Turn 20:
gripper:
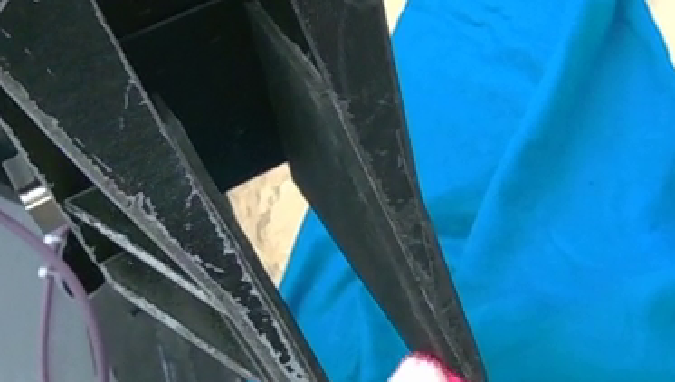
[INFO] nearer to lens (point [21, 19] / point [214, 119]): point [21, 19]
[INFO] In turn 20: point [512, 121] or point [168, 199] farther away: point [512, 121]
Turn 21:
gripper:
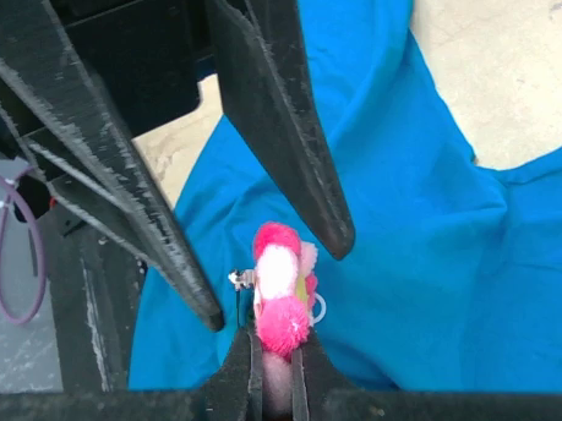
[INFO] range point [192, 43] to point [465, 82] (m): 0.279
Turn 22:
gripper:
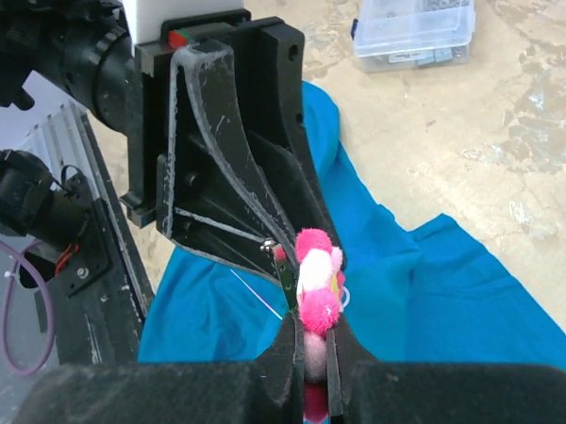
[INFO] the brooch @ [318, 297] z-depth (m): 0.127
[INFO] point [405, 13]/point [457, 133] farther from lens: point [405, 13]
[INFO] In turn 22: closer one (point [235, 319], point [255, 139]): point [255, 139]
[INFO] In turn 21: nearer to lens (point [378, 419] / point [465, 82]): point [378, 419]
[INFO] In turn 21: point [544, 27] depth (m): 0.374
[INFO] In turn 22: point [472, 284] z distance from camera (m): 0.344
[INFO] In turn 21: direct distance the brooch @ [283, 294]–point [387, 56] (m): 0.327
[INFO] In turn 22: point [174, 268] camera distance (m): 0.489
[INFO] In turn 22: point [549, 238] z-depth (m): 0.336
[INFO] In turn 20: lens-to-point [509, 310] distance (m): 0.366
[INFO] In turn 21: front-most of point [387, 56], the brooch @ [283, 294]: brooch @ [283, 294]
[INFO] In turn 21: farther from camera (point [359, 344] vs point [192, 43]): point [359, 344]
